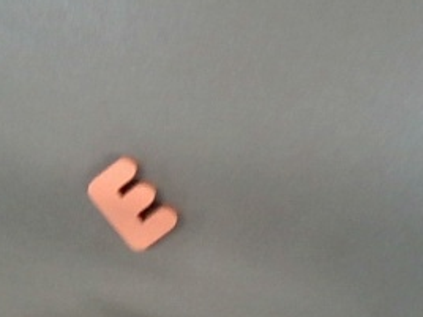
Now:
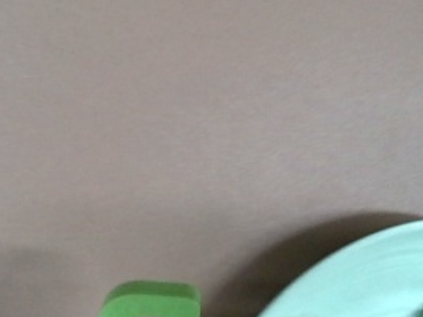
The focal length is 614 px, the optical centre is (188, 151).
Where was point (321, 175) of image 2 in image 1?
out of view
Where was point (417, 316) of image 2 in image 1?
out of view
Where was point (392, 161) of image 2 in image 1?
out of view
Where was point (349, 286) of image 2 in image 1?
out of view
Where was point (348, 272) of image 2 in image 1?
out of view
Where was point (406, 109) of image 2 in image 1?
out of view
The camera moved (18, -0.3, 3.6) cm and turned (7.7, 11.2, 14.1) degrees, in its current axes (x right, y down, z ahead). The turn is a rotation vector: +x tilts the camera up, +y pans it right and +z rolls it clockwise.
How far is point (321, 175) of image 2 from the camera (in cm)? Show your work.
In image 1: out of view, so can't triangulate
Depth by eye ≈ 23.9 cm
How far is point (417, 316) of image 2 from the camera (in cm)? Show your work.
In image 1: out of view, so can't triangulate
Depth by eye ≈ 24.2 cm
